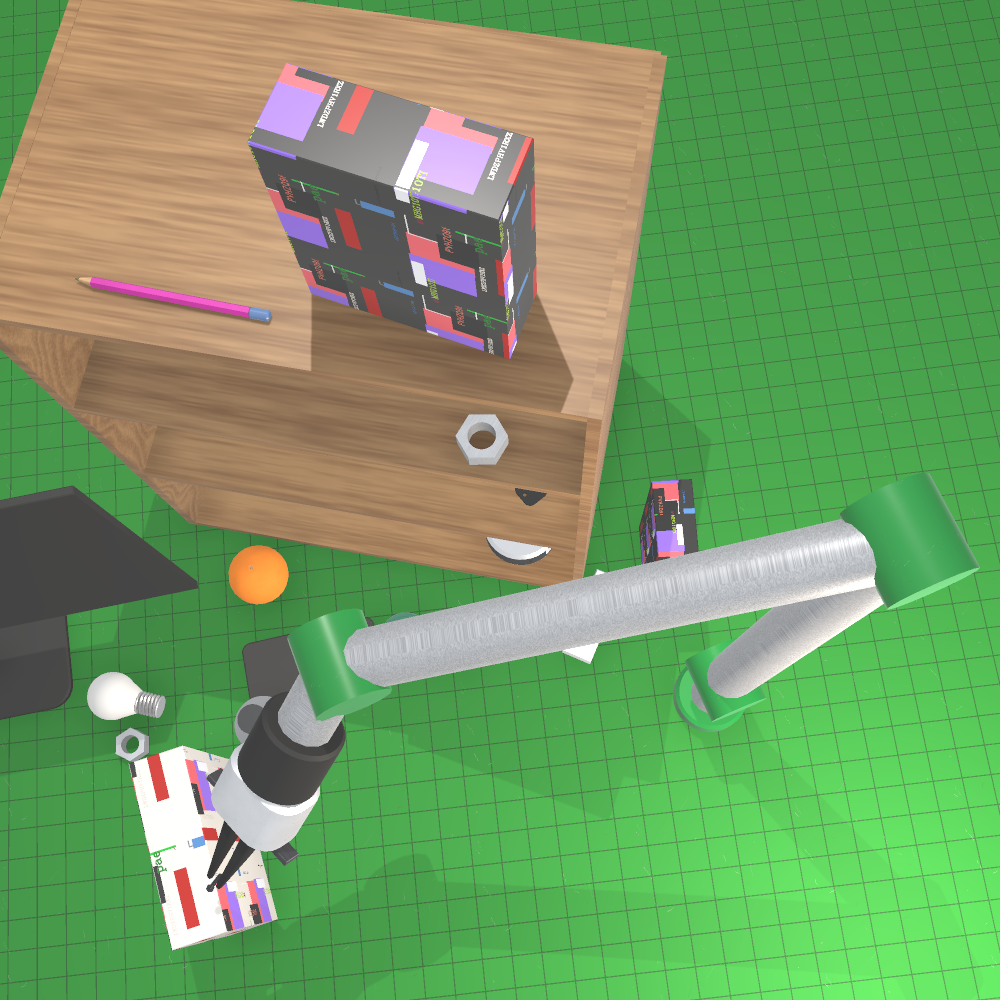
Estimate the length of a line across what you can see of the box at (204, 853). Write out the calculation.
Physical size ≈ 17.9 cm
Endpoints: (177, 747), (225, 936)
Apparent size = √((225 - 177)² + (936 - 747)²) = 195 px
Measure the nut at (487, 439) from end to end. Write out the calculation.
Physical size ≈ 4.3 cm
Endpoints: (456, 439), (507, 439)
Apparent size = 507 - 456 = 51 px
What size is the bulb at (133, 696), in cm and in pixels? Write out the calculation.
Physical size ≈ 8.1 cm
Endpoints: (87, 696), (163, 696)
Apparent size = 163 - 87 = 76 px
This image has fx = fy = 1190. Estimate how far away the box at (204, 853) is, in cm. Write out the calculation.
Depth = focal length × physical size / apparent size = 1190 × 17.9 / 195 = 109.2 cm
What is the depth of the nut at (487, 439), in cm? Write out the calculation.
Depth = focal length × physical size / apparent size = 1190 × 4.3 / 51 = 100.3 cm
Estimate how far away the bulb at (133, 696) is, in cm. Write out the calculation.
Depth = focal length × physical size / apparent size = 1190 × 8.1 / 76 = 126.8 cm
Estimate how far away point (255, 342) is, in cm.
85.5
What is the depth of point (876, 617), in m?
1.364
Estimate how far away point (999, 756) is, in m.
1.315
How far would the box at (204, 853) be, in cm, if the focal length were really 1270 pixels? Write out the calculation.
Depth = focal length × physical size / apparent size = 1270 × 17.9 / 195 = 116.6 cm
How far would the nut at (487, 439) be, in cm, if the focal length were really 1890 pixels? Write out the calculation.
Depth = focal length × physical size / apparent size = 1890 × 4.3 / 51 = 159.4 cm
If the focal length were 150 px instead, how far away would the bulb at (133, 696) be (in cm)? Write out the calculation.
Depth = focal length × physical size / apparent size = 150 × 8.1 / 76 = 16.0 cm
